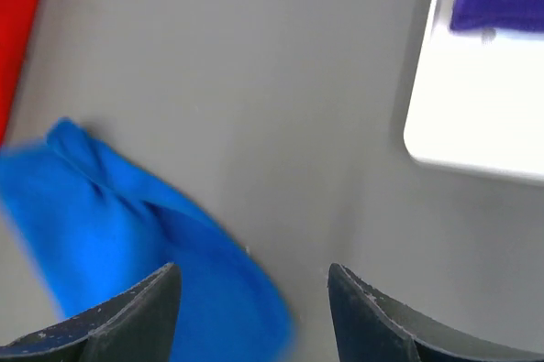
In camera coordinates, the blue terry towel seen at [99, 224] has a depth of 0.377 m.
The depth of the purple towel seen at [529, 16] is 0.229 m.
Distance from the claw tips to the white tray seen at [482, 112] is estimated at 0.224 m.
